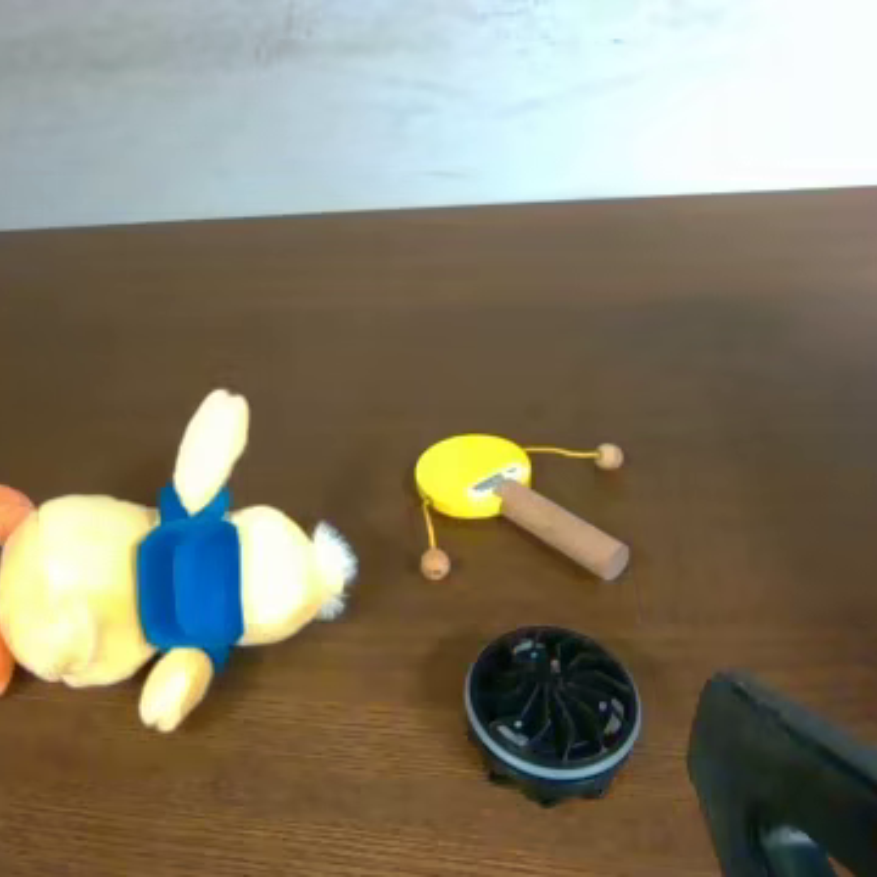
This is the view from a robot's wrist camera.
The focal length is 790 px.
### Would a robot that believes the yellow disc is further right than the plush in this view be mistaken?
no

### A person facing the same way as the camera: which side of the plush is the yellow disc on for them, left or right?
right

